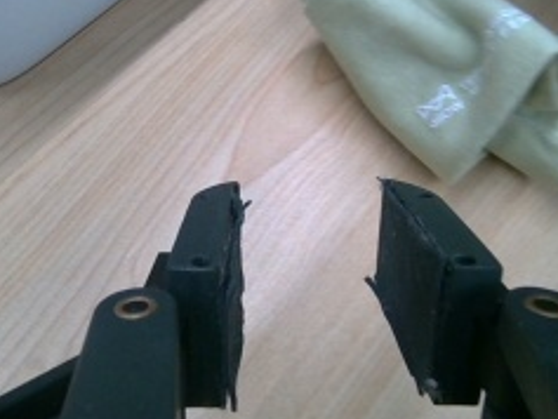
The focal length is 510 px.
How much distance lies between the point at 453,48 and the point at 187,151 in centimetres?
9.5

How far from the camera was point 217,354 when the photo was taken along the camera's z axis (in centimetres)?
7.6

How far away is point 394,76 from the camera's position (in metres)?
0.175

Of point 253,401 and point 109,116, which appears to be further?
point 109,116

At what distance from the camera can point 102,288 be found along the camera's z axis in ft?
0.512

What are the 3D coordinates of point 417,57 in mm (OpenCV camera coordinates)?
(46, -51, 172)

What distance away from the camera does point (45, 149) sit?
0.173 metres

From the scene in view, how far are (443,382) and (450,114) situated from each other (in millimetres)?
114

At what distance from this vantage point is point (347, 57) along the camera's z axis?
18.0cm

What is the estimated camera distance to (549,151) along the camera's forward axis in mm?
168

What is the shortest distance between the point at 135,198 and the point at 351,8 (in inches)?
3.82

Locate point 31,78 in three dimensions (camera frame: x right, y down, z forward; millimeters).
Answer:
(-92, -48, 184)

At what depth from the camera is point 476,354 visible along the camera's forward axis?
0.078m

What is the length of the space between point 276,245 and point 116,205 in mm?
54

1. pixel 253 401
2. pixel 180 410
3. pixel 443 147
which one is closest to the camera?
pixel 180 410

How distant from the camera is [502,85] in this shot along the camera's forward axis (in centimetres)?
16.2

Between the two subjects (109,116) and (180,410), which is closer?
(180,410)
